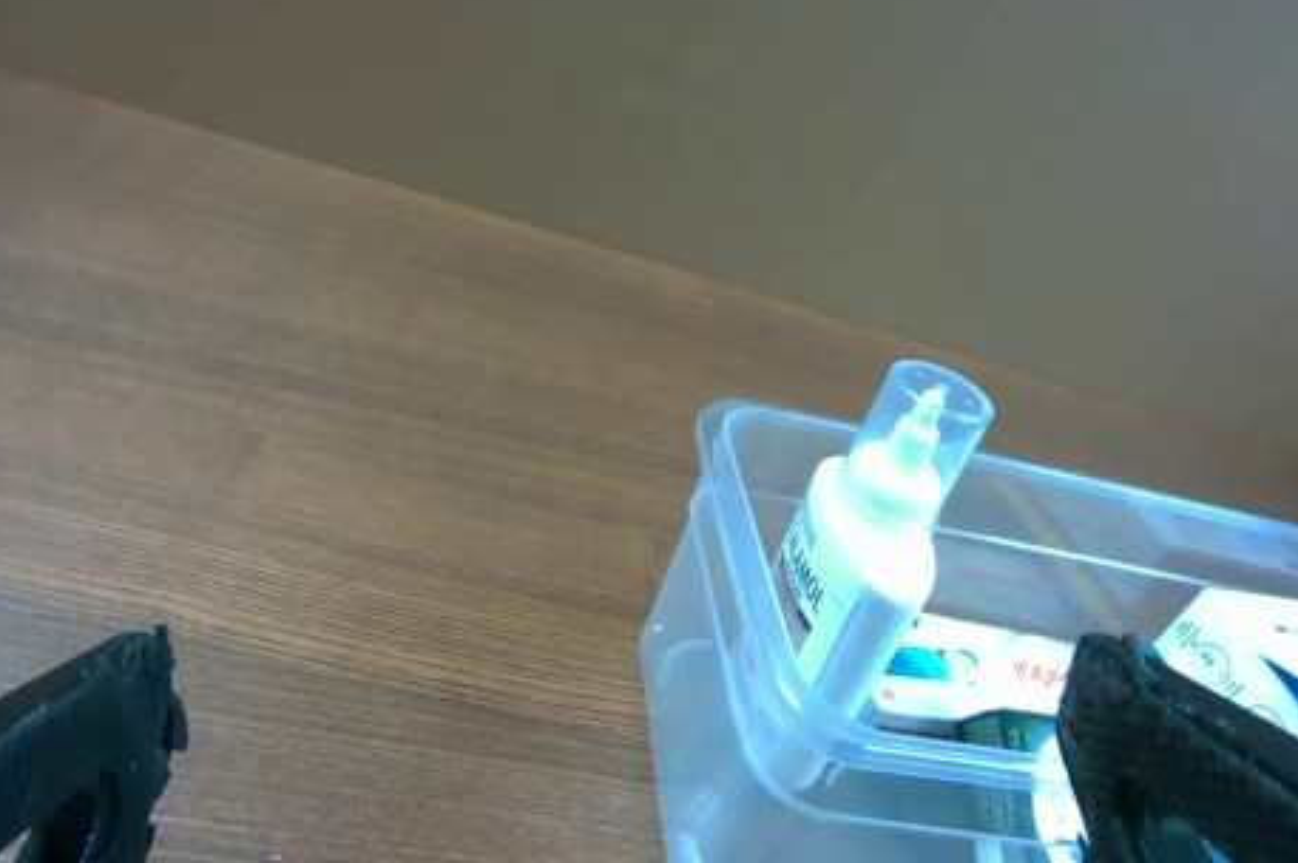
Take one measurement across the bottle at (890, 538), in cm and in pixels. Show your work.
Real size: about 3.9 cm
Opposite edges: (805, 499), (937, 560)
Size in pixels = sqrt((937 - 805)^2 + (560 - 499)^2) = 145 px
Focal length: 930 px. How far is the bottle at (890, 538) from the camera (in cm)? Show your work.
Depth = focal length * real size / size in pixels = 930 * 3.9 / 145 = 25.0 cm
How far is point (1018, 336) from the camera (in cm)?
66.8
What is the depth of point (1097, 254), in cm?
63.5
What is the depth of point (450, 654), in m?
0.304
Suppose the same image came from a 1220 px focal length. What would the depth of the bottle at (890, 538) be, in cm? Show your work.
Depth = focal length * real size / size in pixels = 1220 * 3.9 / 145 = 32.8 cm
